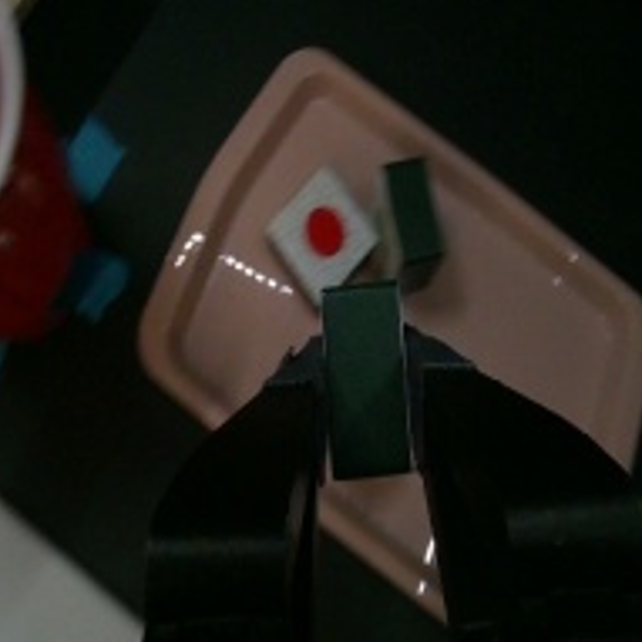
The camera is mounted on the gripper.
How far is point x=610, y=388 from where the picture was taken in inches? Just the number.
9.9
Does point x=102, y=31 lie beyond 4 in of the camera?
yes
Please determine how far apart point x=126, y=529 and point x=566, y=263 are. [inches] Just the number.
9.0
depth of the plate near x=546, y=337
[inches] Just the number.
10.2
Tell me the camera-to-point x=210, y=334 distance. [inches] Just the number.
9.8
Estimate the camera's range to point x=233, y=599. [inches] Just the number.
2.8
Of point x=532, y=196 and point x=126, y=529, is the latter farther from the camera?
no
